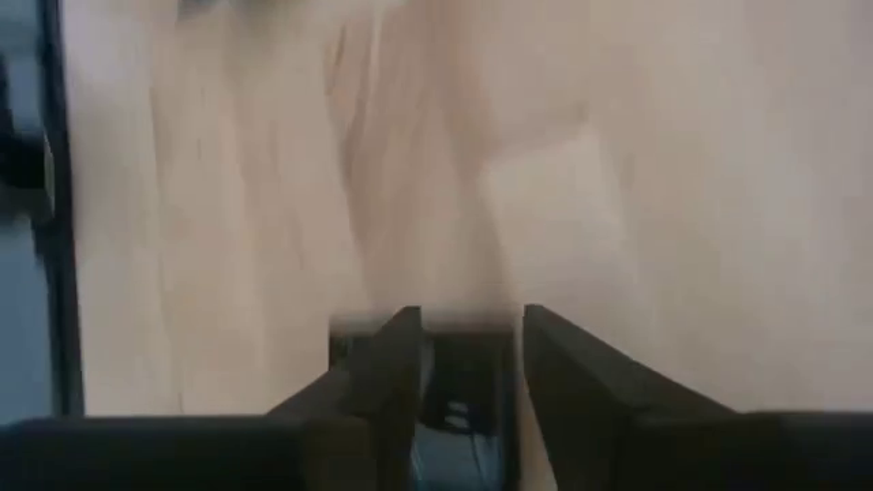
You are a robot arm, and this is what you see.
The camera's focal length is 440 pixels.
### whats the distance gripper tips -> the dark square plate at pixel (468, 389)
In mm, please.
It's 45 millimetres.

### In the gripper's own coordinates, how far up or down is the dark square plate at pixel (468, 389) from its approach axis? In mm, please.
Move the gripper 38 millimetres down.

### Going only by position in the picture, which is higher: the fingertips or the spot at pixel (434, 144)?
The spot at pixel (434, 144) is higher in the picture.

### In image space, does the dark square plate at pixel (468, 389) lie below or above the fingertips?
The dark square plate at pixel (468, 389) appears below the fingertips in the camera image.

